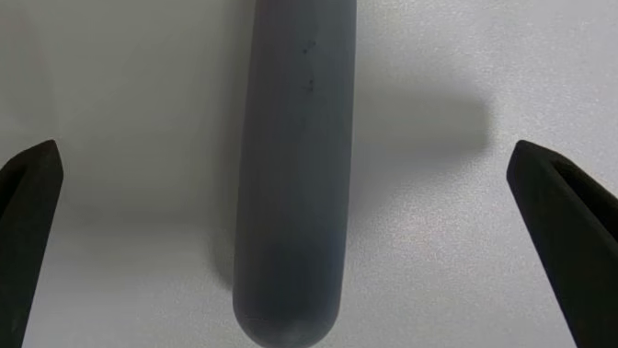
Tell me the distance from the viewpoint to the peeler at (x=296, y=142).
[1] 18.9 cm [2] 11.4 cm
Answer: [2]
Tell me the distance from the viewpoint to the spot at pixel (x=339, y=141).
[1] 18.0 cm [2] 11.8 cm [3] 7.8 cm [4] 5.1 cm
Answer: [2]
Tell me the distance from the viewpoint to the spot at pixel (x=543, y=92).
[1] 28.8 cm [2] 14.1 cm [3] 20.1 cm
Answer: [2]
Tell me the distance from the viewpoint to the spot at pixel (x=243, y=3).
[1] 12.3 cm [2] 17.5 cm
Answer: [1]
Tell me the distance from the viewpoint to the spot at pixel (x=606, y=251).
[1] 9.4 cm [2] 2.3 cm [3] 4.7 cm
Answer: [1]
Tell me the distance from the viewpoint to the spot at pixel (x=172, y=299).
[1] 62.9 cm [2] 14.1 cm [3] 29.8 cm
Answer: [2]
